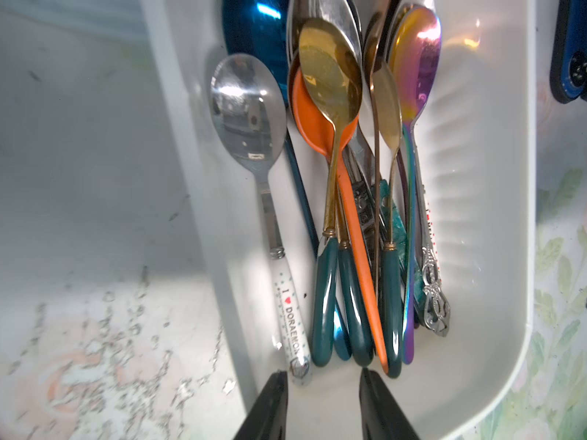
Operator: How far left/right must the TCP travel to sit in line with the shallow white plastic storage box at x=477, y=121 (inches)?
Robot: 4 inches to the right
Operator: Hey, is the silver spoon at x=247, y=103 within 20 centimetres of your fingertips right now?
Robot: Yes
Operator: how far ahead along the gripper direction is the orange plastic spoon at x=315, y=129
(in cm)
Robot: About 8 centimetres
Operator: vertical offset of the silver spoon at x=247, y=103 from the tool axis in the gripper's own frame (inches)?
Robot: 3 inches up
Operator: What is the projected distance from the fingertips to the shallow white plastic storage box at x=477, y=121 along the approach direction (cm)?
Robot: About 10 centimetres
